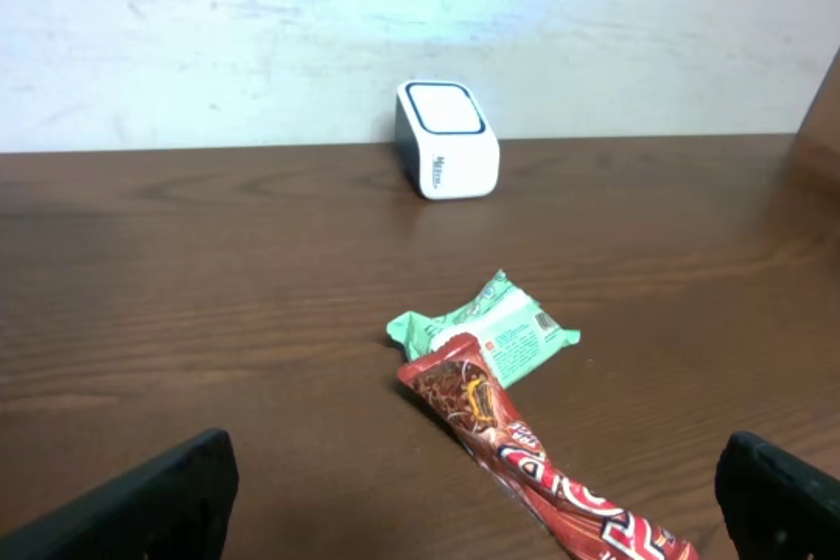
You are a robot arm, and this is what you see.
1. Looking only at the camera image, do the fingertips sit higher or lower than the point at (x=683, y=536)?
Higher
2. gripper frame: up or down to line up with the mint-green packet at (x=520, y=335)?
Down
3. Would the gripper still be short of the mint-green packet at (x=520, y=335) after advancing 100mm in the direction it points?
Yes
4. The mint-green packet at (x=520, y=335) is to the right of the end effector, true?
Yes
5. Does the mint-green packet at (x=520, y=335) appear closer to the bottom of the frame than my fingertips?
No
